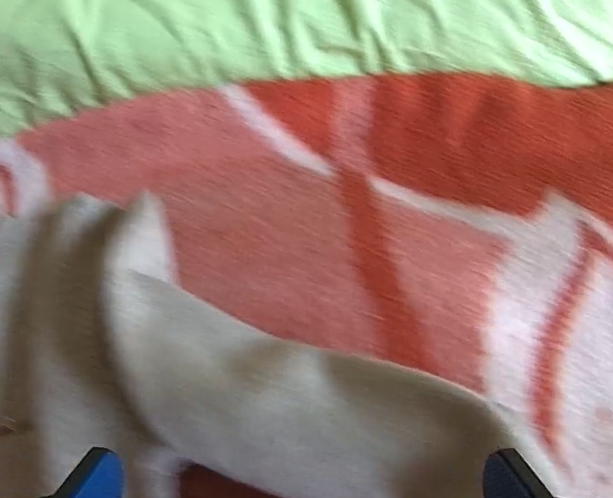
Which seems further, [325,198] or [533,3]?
[533,3]

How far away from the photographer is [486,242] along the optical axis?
0.784 feet

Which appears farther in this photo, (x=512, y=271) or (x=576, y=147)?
(x=576, y=147)

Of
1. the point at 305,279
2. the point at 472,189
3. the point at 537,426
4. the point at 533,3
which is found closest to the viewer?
the point at 537,426

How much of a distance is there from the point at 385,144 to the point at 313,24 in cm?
12.1

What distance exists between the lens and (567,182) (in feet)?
0.871

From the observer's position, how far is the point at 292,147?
314 millimetres

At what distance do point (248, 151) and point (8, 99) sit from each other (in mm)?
248

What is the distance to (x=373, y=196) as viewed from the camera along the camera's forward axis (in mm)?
265

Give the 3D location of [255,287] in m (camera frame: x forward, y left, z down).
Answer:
(0.236, 0.028, 0.021)

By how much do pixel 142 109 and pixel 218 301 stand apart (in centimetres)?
19.8

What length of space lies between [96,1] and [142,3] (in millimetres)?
38

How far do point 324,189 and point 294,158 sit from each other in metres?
0.045

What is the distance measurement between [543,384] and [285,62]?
11.80 inches

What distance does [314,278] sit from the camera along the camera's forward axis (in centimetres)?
23.4

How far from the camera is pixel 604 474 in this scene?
0.494 feet

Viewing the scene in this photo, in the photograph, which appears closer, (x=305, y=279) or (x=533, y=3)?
(x=305, y=279)

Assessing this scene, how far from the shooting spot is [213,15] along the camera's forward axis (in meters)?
0.306

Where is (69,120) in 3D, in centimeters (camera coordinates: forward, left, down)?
(33.7, 20.8, -12.4)

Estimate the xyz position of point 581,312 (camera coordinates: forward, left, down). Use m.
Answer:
(0.210, -0.156, 0.029)

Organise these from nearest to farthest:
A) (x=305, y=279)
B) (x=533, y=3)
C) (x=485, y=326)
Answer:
(x=485, y=326)
(x=305, y=279)
(x=533, y=3)

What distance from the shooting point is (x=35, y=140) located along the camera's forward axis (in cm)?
34.3

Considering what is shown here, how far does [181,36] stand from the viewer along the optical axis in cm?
31.1
